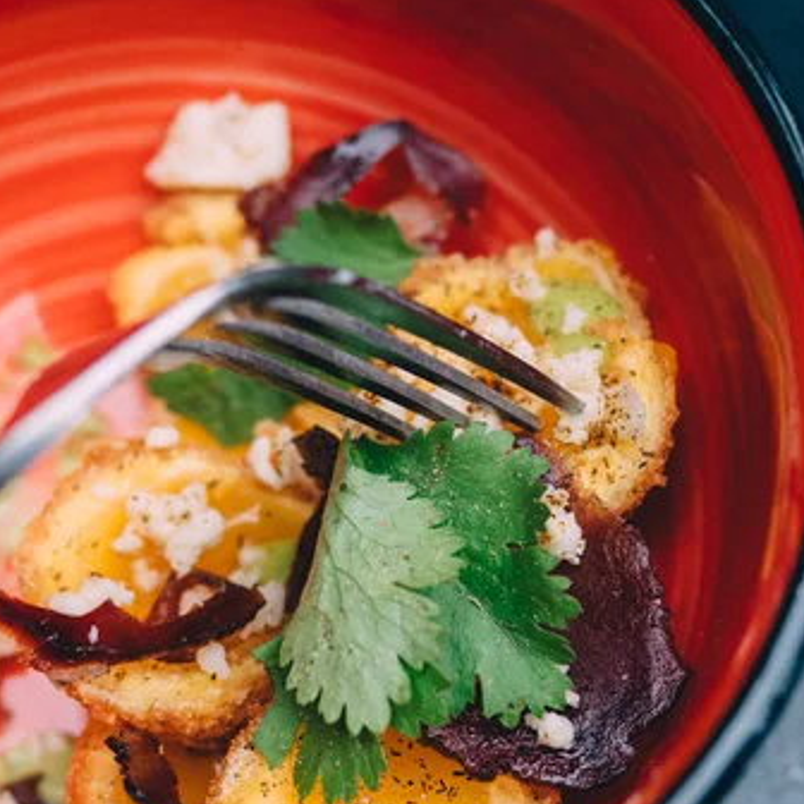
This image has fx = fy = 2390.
### Let me know the depth of the green herb leaf at 419,606. Round it.
31 cm

### Let me know the depth of the fork tine at 424,326. Round it.
33 cm

### Let me know the depth of the crumbled white cheese at 223,147. Round it.
37 cm

### Let me know the depth of the spot at 453,180. Round it.
36 cm

### Let me know the depth of the spot at 209,527. Round it.
34 cm

### Let me know the depth of the spot at 759,427. Round it.
32 cm

